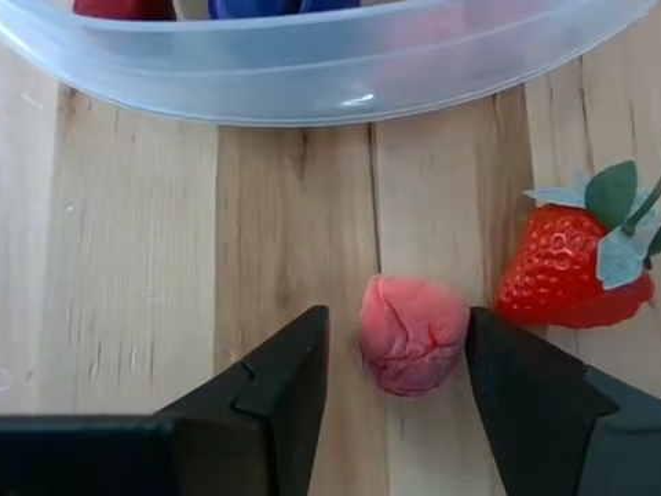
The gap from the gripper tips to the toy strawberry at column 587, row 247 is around 45 mm.
